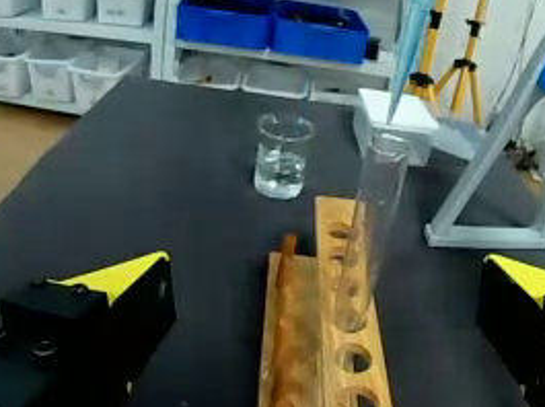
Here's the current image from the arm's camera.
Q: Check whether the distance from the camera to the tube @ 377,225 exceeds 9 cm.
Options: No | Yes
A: Yes
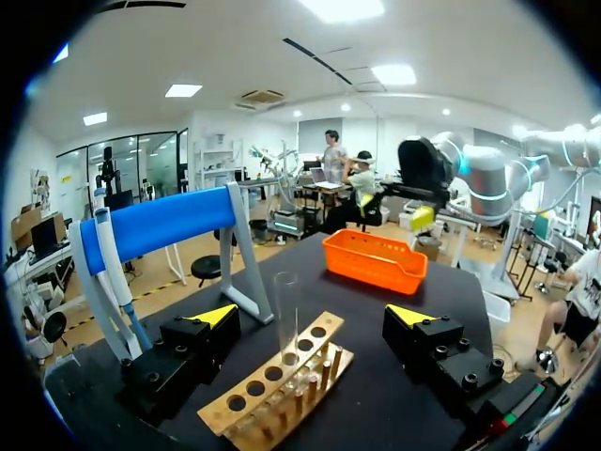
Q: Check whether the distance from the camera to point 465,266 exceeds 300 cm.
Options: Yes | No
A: No
